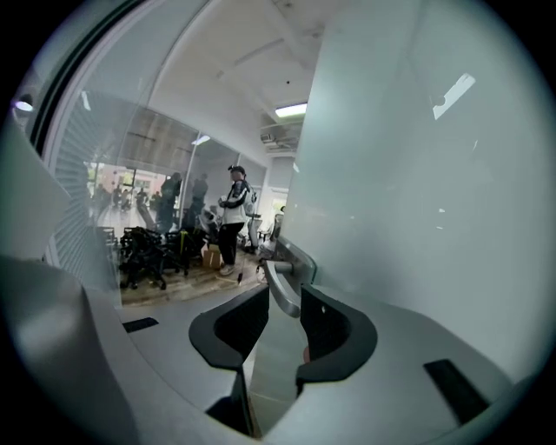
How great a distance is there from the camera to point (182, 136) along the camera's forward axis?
1.754 m

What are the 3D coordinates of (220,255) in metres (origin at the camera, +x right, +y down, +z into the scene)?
(-0.857, 0.520, 1.751)

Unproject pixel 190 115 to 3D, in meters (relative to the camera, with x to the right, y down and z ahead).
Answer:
(-1.596, -1.871, 1.700)

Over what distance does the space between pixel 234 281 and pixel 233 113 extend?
335.8cm

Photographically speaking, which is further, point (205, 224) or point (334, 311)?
point (205, 224)

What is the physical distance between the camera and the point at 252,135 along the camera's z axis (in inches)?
120.40

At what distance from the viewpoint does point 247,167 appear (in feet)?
10.577

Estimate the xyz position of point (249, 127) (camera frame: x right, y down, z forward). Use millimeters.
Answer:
(-773, -2364, 2908)

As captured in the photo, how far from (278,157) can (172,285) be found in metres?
3.979

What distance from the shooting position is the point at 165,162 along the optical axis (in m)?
1.662

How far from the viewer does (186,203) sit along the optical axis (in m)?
2.133

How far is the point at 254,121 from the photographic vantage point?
297.3cm

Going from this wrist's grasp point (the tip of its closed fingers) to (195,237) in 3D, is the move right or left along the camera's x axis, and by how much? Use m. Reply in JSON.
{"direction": "left", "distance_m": 1.371}

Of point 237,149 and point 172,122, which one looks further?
point 237,149

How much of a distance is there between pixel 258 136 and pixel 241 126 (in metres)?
0.640

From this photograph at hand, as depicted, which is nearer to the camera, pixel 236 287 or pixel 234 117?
pixel 236 287

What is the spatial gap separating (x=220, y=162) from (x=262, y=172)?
4.718 ft

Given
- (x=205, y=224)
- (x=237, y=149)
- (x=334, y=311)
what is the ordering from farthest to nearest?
(x=237, y=149) > (x=205, y=224) > (x=334, y=311)

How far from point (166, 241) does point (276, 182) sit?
318.6 cm

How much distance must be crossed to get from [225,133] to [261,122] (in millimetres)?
1281

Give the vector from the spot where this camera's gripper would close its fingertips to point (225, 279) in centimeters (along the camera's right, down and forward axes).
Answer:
(-72.4, 74.8, 149.0)

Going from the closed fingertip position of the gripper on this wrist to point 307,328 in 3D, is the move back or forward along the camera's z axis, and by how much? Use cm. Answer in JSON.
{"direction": "back", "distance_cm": 2.2}

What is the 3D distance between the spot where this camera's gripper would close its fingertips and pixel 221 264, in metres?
1.993

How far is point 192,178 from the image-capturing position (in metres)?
2.139

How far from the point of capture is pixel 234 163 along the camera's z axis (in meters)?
2.894

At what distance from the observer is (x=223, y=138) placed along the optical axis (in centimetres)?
243.6

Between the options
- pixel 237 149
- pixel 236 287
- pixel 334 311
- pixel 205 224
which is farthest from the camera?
pixel 237 149
